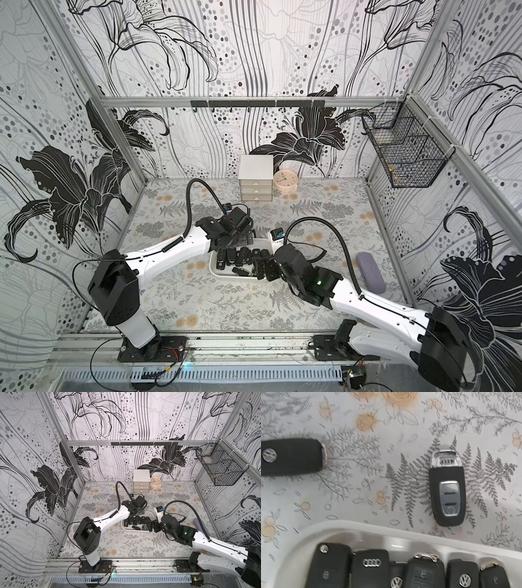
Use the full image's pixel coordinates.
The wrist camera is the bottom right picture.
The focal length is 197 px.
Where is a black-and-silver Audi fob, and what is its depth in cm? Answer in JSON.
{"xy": [447, 488], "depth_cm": 21.3}
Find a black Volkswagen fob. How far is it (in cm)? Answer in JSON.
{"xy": [287, 456], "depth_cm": 19.4}
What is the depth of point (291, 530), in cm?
20.5
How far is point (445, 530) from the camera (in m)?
0.224
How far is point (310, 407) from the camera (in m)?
0.216
